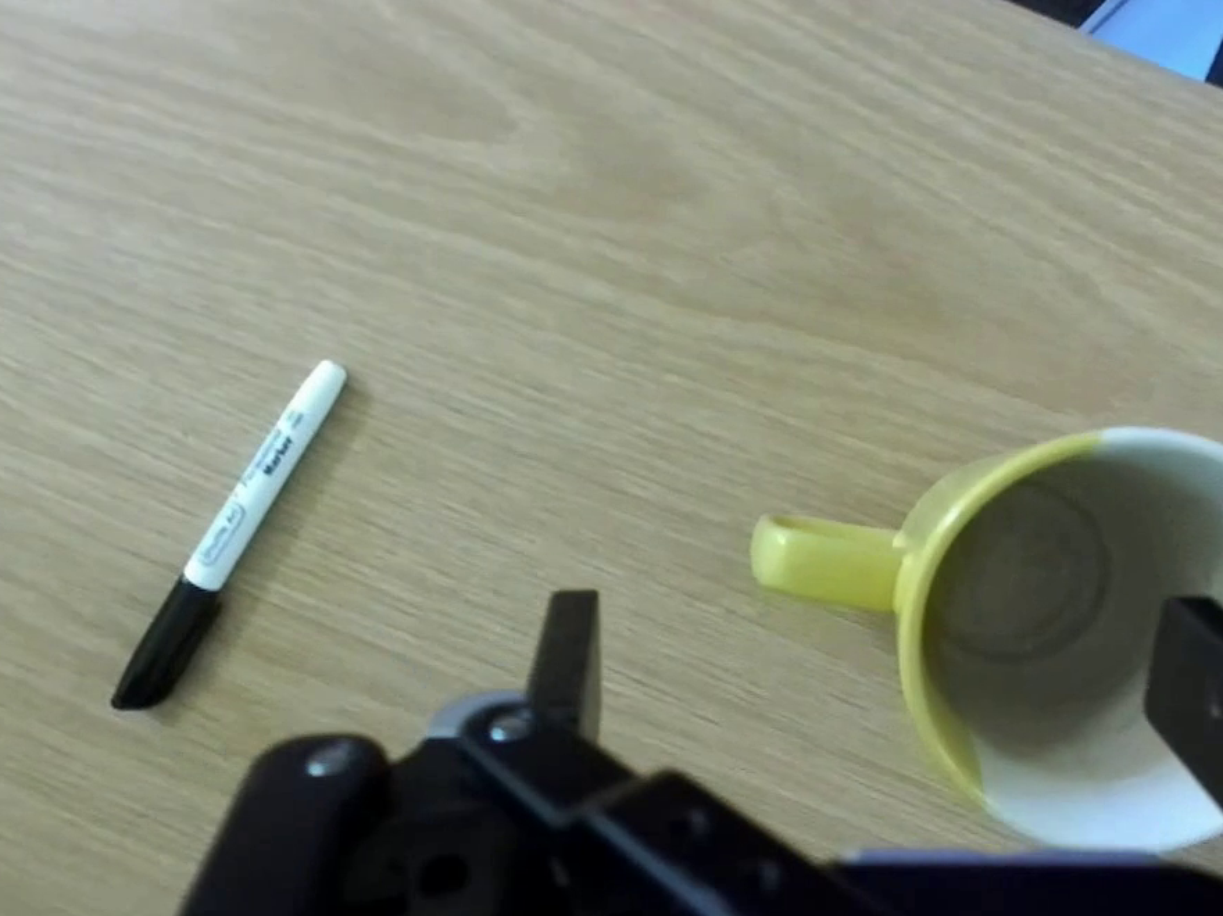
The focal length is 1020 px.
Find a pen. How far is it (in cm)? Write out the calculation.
Pixel: (189, 608)
Opposite edges: (131, 709), (332, 362)
Apparent size = √((332 - 131)² + (709 - 362)²) = 401 px
True size ≈ 13.3 cm
Depth = focal length · true size / apparent size = 1020 · 13.3 / 401 = 33.8 cm
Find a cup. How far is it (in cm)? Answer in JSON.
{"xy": [1120, 518], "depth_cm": 30.9}
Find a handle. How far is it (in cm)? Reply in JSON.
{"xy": [825, 560], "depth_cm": 24.1}
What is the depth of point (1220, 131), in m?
0.309
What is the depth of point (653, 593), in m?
0.332
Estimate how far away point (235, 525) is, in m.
0.326
